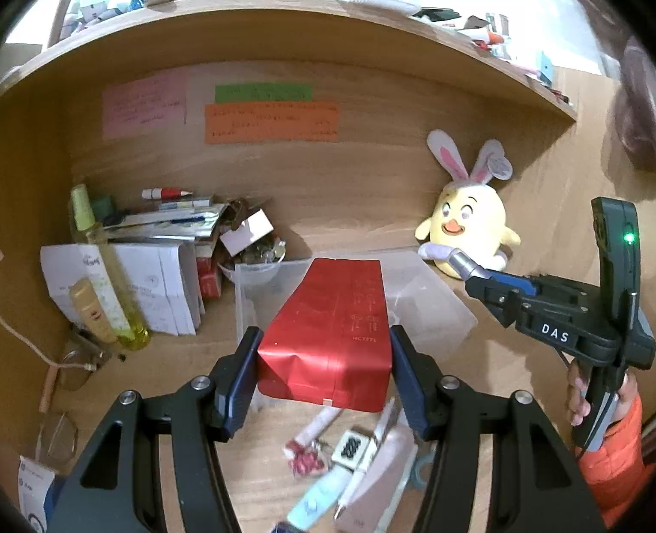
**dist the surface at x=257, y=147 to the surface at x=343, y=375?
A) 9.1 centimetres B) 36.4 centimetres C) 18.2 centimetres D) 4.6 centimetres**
B

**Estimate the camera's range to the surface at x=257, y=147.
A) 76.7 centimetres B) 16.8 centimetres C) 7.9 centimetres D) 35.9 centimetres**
D

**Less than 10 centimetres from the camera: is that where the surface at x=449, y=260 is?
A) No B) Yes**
A

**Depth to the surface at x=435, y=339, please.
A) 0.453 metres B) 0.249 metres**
B

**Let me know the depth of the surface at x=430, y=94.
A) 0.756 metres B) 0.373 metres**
B

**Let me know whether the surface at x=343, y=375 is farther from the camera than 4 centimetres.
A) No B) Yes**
B

